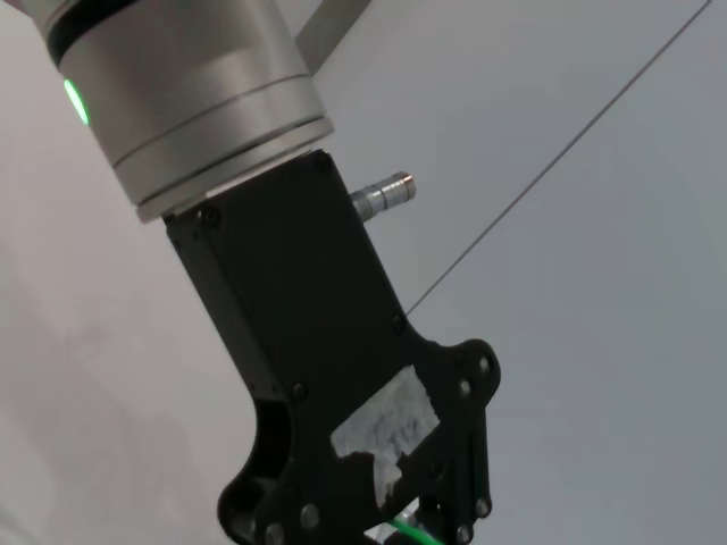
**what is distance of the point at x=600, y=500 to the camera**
405 millimetres

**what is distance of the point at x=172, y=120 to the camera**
127 millimetres

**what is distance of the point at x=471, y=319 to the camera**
502 millimetres

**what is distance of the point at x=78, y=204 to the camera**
372 millimetres

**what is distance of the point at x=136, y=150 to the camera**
130 millimetres

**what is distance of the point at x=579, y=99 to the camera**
476 millimetres

